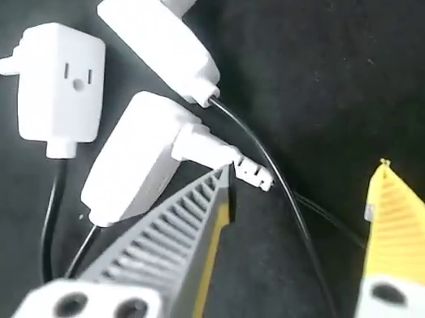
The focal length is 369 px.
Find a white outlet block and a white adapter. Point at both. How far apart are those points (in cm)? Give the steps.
White outlet block: pixel (61, 78), depth ≈ 15.4 cm
White adapter: pixel (134, 160), depth ≈ 13.5 cm
Difference in the image plane ≈ 4.8 cm
Depth difference = 15.4 - 13.5 = 1.9 cm
Total distance = √(difference in the image plane² + depth difference²) = √(4.8² + 1.9²) = 5.2 cm
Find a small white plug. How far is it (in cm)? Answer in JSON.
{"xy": [248, 169], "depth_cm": 13.6}
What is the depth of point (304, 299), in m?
0.135
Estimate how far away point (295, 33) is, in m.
0.151
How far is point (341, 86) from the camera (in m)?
0.143
